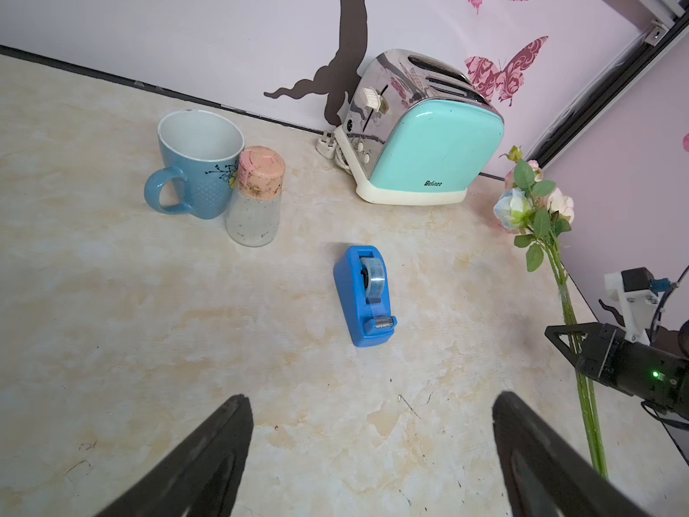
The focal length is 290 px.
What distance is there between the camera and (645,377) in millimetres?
298

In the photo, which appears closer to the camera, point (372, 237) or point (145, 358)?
point (145, 358)

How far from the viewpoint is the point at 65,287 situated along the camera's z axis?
30.5cm

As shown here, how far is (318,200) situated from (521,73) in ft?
1.78

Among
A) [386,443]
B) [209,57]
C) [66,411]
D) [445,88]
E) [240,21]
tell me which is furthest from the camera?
[209,57]

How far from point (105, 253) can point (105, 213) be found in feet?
0.17

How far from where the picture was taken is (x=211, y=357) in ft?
1.03

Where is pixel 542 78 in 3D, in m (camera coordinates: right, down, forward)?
(0.459, -0.390, 0.615)

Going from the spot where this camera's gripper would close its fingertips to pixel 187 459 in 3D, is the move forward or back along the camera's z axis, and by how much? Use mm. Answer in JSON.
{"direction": "back", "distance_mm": 23}

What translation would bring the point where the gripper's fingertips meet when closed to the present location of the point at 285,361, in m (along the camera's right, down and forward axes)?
(-0.073, 0.060, 0.237)

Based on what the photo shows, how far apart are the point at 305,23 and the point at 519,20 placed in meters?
0.41

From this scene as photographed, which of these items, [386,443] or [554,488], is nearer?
[554,488]

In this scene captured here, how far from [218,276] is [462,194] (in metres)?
0.49

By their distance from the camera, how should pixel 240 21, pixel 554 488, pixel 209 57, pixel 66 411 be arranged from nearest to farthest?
pixel 554 488
pixel 66 411
pixel 240 21
pixel 209 57

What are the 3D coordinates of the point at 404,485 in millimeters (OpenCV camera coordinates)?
(64, 222, 306)

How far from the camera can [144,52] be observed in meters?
0.47

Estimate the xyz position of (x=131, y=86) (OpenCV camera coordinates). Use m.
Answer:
(-0.342, -0.261, 0.492)

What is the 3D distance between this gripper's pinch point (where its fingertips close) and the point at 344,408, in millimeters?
255

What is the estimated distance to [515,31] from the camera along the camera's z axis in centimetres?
52.8

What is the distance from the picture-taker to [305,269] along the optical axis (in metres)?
0.41

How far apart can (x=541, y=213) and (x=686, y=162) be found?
356mm

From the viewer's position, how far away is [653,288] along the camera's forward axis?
0.33 meters

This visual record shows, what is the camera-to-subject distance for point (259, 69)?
1.694ft

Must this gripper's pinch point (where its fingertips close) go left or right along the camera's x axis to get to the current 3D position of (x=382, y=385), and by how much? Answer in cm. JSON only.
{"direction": "right", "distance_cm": 3.9}

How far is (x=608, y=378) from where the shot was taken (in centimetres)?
32.5

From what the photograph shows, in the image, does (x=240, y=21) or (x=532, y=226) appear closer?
(x=240, y=21)

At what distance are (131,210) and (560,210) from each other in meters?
0.66
